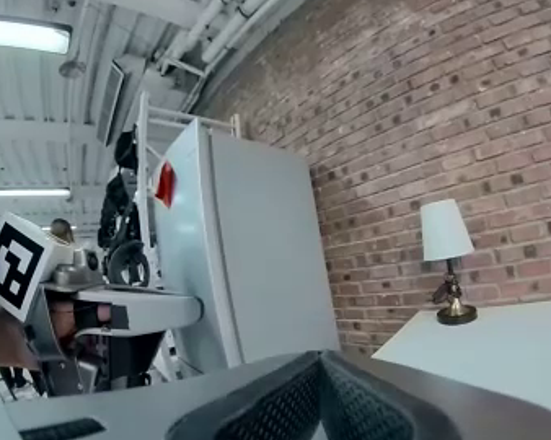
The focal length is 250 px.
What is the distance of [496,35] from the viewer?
1.867ft

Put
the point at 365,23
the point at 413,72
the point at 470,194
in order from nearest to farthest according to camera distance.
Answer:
the point at 470,194, the point at 413,72, the point at 365,23

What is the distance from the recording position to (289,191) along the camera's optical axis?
1.047 meters

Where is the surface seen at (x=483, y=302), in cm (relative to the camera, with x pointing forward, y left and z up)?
(64.9, -70.9, -28.7)

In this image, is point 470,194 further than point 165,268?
No

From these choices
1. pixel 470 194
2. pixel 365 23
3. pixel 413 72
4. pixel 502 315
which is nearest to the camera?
pixel 502 315

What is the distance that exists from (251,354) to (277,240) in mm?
416

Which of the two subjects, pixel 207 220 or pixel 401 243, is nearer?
pixel 207 220

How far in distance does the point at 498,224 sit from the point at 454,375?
0.549m

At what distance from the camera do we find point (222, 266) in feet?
2.499

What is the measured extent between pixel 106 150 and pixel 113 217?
6.696 ft

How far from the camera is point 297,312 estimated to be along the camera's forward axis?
3.026 feet

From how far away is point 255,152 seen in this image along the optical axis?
3.157 ft

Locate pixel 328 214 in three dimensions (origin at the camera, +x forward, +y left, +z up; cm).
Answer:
(117.6, -25.4, 2.8)

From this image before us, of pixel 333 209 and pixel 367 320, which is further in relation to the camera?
pixel 333 209

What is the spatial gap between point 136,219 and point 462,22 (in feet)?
5.534

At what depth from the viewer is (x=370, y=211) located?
100.1 cm

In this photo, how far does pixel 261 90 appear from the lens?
62.84 inches

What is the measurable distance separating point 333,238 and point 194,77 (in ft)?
6.682

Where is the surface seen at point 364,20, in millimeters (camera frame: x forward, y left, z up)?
(998, -402, 1007)

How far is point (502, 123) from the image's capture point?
1.960ft

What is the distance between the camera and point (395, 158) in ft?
2.995

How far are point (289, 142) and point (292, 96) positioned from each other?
0.905 ft
